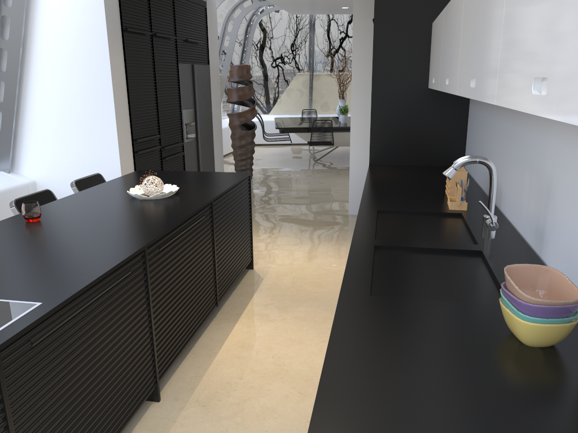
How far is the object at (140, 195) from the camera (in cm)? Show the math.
Edge pixels: (126, 192), (177, 190)
Actual span ≈ 34.4 cm
Span in pixels = √((177 - 126)² + (192 - 190)²) = 51 px
Focal length ≈ 500 px
Depth = focal length × actual span / span in pixels = 500 × 34.4 / 51 = 337.3 cm
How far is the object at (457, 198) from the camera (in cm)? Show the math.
Edge pixels: (460, 180), (465, 210)
Actual span ≈ 18.6 cm
Span in pixels = √((465 - 460)² + (210 - 180)²) = 30 px
Depth = focal length × actual span / span in pixels = 500 × 18.6 / 30 = 310.0 cm
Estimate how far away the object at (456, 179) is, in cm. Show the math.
Edge pixels: (446, 187), (467, 171)
Actual span ≈ 17.1 cm
Span in pixels = √((467 - 446)² + (187 - 171)²) = 26 px
Depth = focal length × actual span / span in pixels = 500 × 17.1 / 26 = 328.8 cm
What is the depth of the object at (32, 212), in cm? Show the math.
Edge pixels: (31, 201), (31, 222)
Actual span ≈ 11.7 cm
Span in pixels = 222 - 201 = 21 px
Depth = focal length × actual span / span in pixels = 500 × 11.7 / 21 = 278.6 cm
